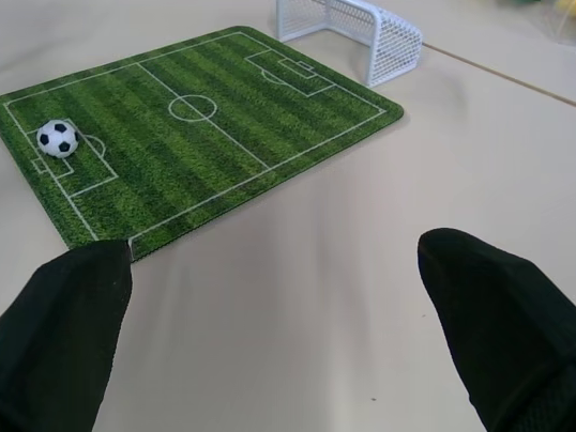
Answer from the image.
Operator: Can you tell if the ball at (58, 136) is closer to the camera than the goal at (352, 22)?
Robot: Yes
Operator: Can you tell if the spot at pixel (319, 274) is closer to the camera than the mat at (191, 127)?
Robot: Yes
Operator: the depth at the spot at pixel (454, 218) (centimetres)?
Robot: Roughly 22.7 cm
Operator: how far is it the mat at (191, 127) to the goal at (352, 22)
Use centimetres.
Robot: Roughly 20.7 cm
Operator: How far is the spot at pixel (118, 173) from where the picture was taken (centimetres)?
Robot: Roughly 24.1 cm
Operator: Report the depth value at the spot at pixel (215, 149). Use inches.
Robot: Roughly 10.3 in
